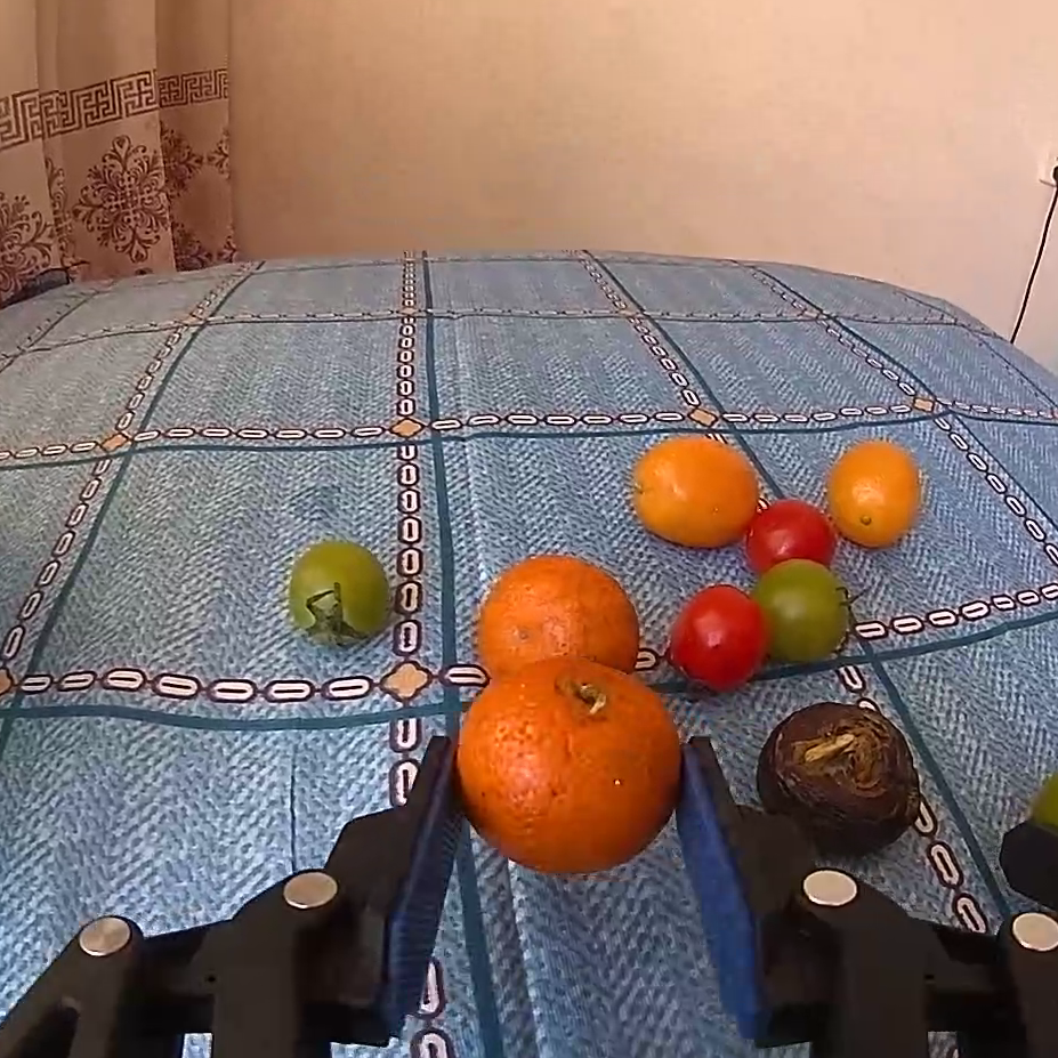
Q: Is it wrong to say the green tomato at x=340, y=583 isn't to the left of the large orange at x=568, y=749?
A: Yes.
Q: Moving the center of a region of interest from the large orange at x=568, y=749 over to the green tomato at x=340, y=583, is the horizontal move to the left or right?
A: Left.
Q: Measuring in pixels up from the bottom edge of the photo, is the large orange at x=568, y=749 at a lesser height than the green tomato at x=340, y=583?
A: Yes.
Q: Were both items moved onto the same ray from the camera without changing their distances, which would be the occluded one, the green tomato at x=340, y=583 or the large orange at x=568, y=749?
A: The green tomato.
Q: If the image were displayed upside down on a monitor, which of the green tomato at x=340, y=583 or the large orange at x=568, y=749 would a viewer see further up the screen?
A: The large orange.
